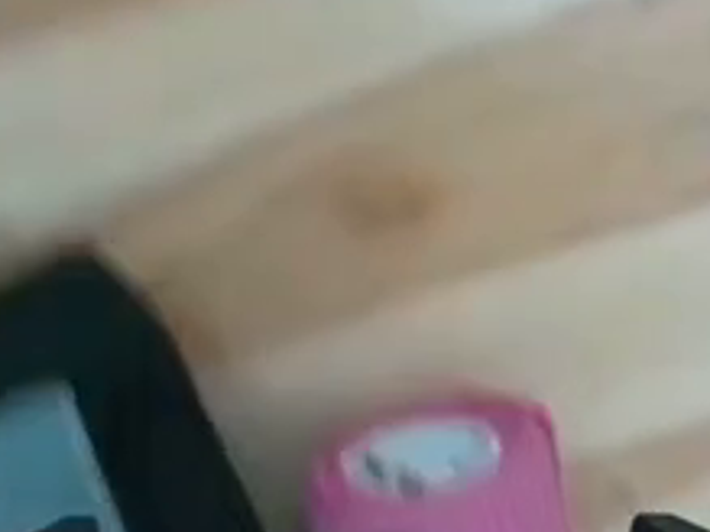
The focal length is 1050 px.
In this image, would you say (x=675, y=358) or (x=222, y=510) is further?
(x=675, y=358)

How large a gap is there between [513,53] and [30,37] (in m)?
0.088

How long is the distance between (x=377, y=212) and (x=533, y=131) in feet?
0.107

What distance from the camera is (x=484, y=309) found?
8.34 inches

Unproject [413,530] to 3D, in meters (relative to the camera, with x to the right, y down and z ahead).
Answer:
(0.010, 0.045, 0.176)

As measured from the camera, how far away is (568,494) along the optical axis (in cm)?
22.5

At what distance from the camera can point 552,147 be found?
0.672ft

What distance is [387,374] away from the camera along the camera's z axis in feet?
0.701

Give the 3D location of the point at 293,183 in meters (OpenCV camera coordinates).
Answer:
(-0.012, -0.015, 0.202)

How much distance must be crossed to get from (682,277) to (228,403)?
0.094 meters

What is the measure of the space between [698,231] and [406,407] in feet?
0.218

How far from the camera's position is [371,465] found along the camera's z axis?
190mm

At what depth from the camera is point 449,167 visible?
204mm

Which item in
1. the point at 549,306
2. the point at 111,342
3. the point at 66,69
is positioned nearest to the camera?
the point at 111,342

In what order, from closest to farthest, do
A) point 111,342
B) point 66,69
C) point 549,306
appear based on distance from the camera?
point 111,342, point 66,69, point 549,306

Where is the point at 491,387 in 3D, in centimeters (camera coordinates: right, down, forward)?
(2.7, 2.5, 21.7)

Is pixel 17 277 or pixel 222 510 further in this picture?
pixel 17 277

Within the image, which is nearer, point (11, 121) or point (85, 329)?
point (85, 329)

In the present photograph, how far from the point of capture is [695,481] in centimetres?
22.6

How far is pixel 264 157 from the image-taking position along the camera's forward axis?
0.656 ft

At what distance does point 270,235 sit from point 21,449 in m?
0.074

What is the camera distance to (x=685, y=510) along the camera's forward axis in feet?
0.749

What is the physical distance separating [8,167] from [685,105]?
128 millimetres
